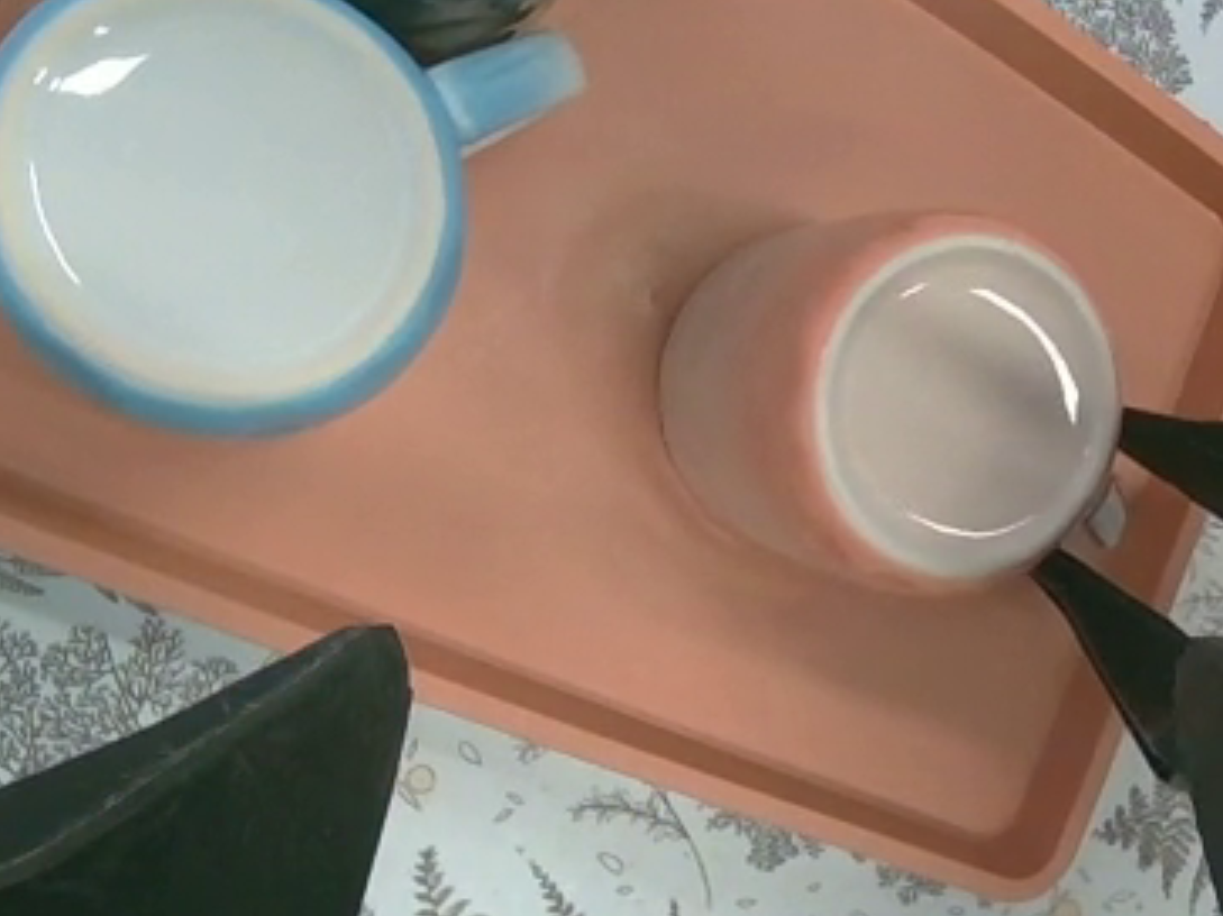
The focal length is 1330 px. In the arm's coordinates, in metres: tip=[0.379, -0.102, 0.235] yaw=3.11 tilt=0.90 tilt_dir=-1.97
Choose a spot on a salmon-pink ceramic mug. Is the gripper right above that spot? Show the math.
Salmon-pink ceramic mug: pixel (887, 392)
Where the gripper would land: (470, 538)
Offset right in the picture ~ 0.070 m
Offset up in the picture ~ 0.035 m
Picture right, in the arm's axes = (cos(yaw), sin(yaw)) = (cos(3.11), sin(3.11)) = (-1.000, 0.032)
Picture up, in the arm's axes = (-sin(yaw), cos(yaw)) = (-0.032, -1.000)
Move = offset right * picture right + offset up * picture up = 0.070 * (-1.000, 0.032) + 0.035 * (-0.032, -1.000) = (-0.071, -0.033) m
Goal = tip + move = (0.379, -0.102) + (-0.071, -0.033) = (0.308, -0.135) m
Length of the move = sqrt((-0.071)**2 + (-0.033)**2) = 0.078 m
Lined up (within 0.02 m)? 0.078 >= 0.02, so no
